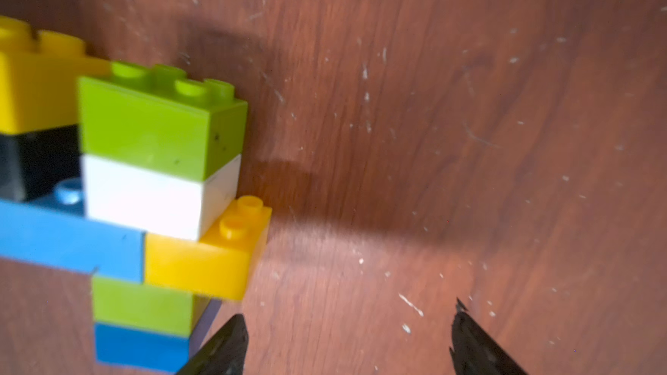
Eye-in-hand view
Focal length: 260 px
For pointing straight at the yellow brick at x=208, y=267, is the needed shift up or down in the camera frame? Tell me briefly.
Camera frame says up.
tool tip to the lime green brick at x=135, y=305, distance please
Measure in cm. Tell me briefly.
I estimate 7.7 cm.
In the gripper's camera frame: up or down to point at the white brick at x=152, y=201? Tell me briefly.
Move the hand up.
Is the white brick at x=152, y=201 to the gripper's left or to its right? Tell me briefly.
Left.
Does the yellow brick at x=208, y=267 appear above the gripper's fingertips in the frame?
Yes.
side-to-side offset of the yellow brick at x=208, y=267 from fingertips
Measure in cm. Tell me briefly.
4.8 cm left to line up with the yellow brick at x=208, y=267.
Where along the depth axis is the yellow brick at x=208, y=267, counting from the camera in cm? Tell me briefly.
8.2 cm.
